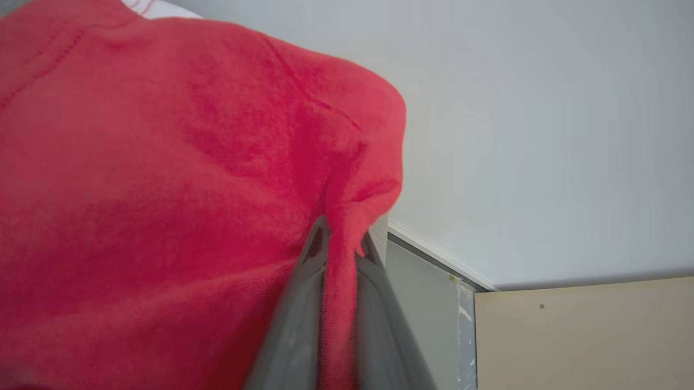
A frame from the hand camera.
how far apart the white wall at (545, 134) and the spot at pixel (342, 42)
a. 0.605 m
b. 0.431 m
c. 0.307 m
c.
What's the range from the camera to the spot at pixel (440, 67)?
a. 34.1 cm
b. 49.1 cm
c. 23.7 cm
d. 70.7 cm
a.
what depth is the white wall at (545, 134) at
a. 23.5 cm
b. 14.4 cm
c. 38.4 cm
c.
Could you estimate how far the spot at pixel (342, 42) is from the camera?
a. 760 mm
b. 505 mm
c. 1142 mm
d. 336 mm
d.
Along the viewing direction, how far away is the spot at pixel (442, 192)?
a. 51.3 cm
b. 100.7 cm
a.
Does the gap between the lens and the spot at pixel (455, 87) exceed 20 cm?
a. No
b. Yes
b.
